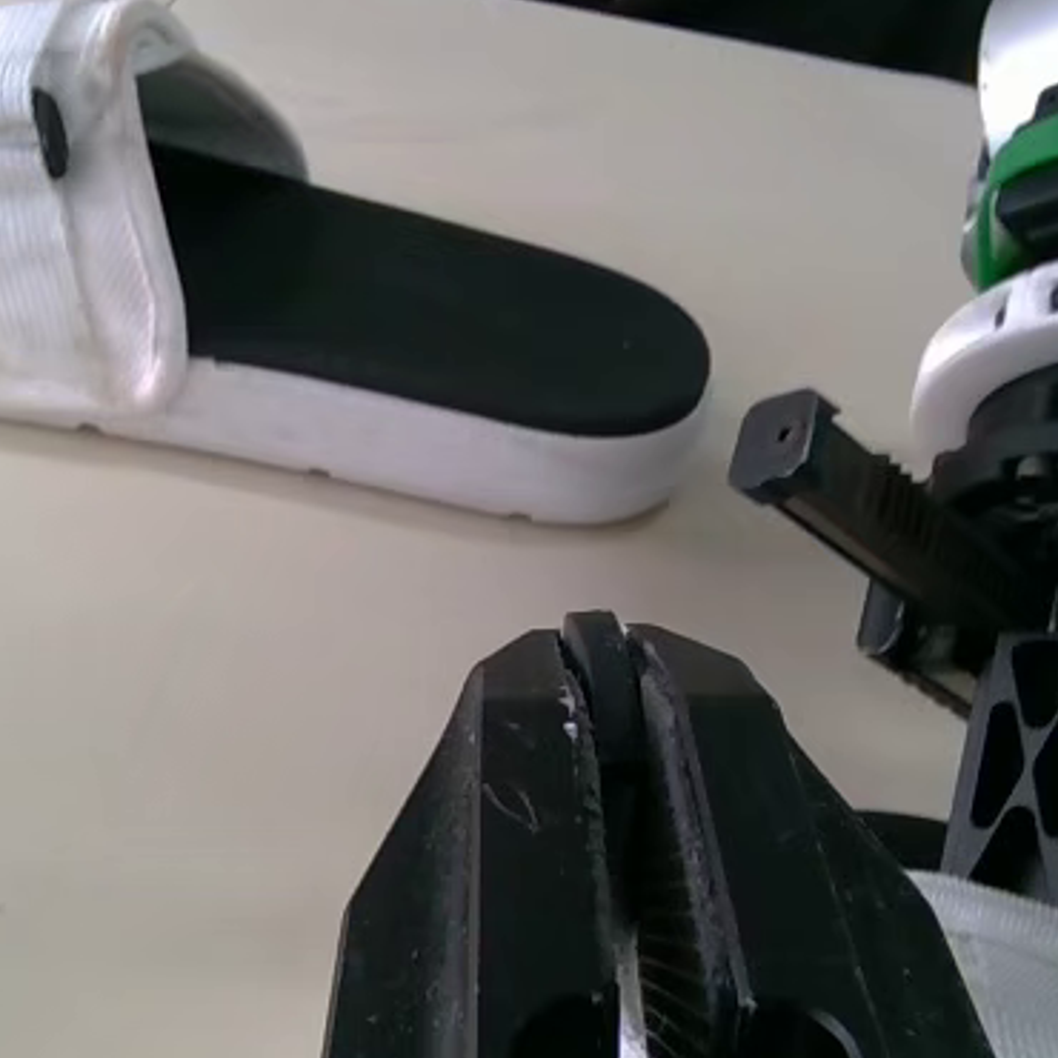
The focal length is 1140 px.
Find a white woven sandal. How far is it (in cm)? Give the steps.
Location: (18, 213)
Edges: (106, 434), (180, 26)
Apparent span = sqrt((180 - 106)^2 + (434 - 26)^2) = 415 px
Real span ≈ 8.3 cm
Depth = focal length * real span / apparent span = 1140 * 8.3 / 415 = 22.8 cm
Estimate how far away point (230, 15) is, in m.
0.426
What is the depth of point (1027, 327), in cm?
14.4
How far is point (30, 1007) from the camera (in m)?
0.157
